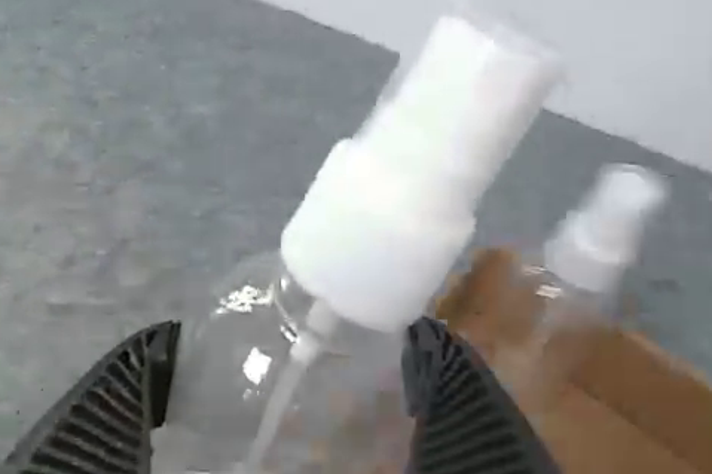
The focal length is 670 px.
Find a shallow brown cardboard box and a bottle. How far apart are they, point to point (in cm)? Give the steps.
Shallow brown cardboard box: at (669, 464), depth: about 33.1 cm
Bottle: at (593, 245), depth: about 24.5 cm
Difference in the image plane: about 13.4 cm
Depth difference = 33.1 - 24.5 = 8.6 cm
Distance = sqrt(difference in the image plane^2 + depth difference^2) = sqrt(13.4^2 + 8.6^2) = 15.9 cm
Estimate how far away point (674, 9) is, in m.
0.407
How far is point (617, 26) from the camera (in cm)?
43.0
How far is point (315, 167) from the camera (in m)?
0.436
